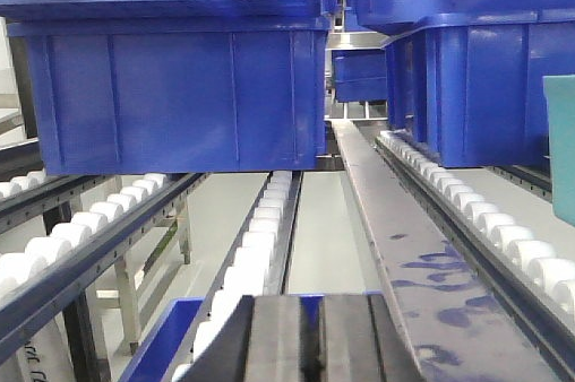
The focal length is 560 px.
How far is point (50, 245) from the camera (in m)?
0.397
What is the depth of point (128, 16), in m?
0.599
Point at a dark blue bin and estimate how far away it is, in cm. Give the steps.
Pixel: (138, 95)
Edge pixels: (35, 98), (323, 92)
Size in pixels = √((323 − 35)² + (98 − 92)²) = 288 px
Real size ≈ 32.3 cm
Depth = focal length × real size ÷ size in pixels = 560 × 32.3 ÷ 288 = 62.8 cm
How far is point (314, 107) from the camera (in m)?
0.636
